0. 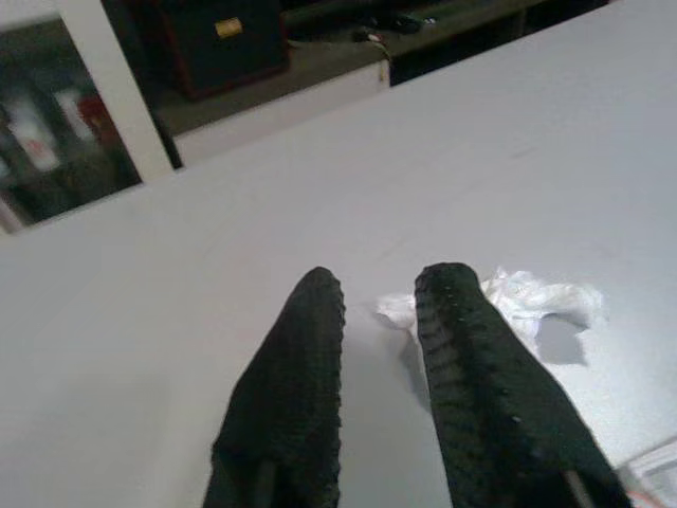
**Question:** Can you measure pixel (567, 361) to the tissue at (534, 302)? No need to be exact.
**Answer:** Straight-line distance, pixel (567, 361) to the tissue at (534, 302): 3 centimetres.

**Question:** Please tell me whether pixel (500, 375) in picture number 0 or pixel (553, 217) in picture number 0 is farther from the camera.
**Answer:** Checking pixel (500, 375) in picture number 0 against pixel (553, 217) in picture number 0, the farther from the camera turns out to be pixel (553, 217) in picture number 0.

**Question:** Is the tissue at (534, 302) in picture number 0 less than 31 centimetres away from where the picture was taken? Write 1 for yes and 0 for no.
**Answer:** 1

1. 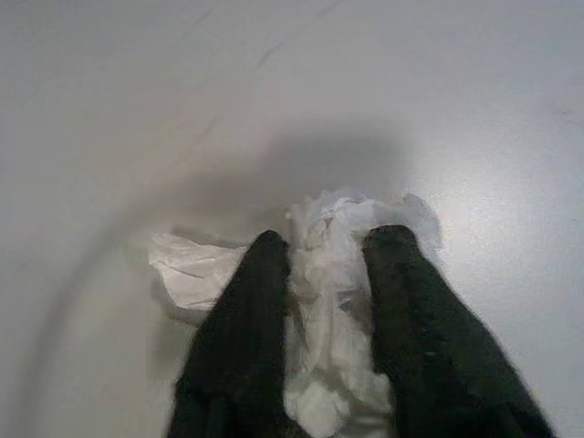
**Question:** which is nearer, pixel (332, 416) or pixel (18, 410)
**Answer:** Checking pixel (332, 416) against pixel (18, 410), the one with less depth is pixel (332, 416).

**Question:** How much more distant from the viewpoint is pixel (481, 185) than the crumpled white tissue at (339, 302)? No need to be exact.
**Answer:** How much farther pixel (481, 185) is than the crumpled white tissue at (339, 302) from the camera: 3 centimetres.

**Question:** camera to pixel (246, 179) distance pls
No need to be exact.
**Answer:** Along the camera's viewing axis, pixel (246, 179) is 12 centimetres out.

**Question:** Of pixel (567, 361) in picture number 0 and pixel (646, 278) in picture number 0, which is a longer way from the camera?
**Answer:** Between pixel (646, 278) in picture number 0 and pixel (567, 361) in picture number 0, the one that lies farther from the camera is pixel (646, 278) in picture number 0.

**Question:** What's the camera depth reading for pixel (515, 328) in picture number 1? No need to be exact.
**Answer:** The distance from the camera to pixel (515, 328) in picture number 1 comes out to 9 centimetres.

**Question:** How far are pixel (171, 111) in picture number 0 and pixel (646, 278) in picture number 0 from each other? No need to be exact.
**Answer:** The distance separating pixel (171, 111) in picture number 0 and pixel (646, 278) in picture number 0 is roughly 81 centimetres.

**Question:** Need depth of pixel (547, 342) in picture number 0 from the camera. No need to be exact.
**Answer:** Looking through the camera, pixel (547, 342) in picture number 0 is about 21 centimetres away.

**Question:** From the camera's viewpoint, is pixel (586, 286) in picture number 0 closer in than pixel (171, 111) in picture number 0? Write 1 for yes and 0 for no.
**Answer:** 1

